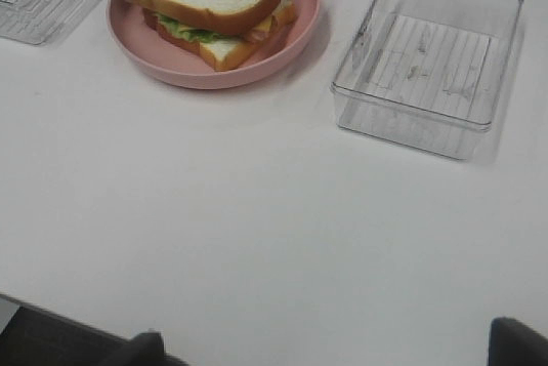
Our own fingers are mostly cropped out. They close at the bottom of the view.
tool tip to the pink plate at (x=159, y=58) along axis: 408 millimeters
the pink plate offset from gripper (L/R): Left: 142 millimeters
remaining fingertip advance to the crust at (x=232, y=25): 386 millimeters
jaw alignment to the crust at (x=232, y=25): Left: 69 millimeters, up: 77 millimeters
